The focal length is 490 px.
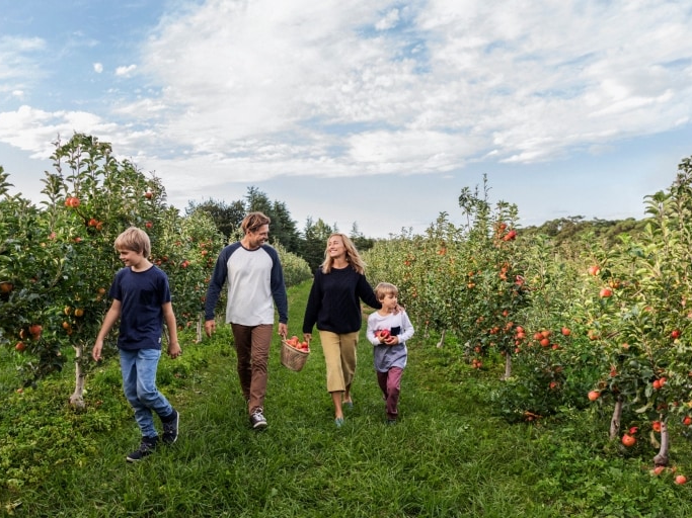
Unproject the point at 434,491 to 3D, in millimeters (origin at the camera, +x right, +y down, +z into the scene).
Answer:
(694, 1838, 3921)

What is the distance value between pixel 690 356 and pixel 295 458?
10.9 feet

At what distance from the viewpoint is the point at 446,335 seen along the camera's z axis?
12857 millimetres

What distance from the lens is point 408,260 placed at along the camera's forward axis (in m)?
14.8

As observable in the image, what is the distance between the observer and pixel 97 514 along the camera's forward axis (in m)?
3.47

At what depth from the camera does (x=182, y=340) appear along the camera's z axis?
448 inches

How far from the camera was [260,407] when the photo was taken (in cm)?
503

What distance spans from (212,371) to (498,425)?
483 centimetres

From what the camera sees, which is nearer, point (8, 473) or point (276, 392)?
point (8, 473)

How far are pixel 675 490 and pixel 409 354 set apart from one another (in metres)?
7.13

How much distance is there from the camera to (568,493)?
13.2ft

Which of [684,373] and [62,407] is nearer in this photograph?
[684,373]

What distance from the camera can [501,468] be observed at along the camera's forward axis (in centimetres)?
441

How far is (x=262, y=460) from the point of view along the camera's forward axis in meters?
4.26

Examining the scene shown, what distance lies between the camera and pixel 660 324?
4.24 m

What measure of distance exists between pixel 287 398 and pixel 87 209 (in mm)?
3396

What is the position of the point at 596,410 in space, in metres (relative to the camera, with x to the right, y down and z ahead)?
(2.39, 1.45, 4.79)

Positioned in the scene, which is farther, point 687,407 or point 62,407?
point 62,407

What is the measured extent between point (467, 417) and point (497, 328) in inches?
68.0

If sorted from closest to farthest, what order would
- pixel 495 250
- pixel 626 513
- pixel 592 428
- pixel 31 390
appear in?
1. pixel 626 513
2. pixel 592 428
3. pixel 31 390
4. pixel 495 250

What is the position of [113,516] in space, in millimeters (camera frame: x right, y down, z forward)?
(-1658, 1842, 3474)

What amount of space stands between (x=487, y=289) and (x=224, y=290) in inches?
328

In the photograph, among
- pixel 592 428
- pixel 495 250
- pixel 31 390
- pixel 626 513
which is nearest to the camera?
pixel 626 513
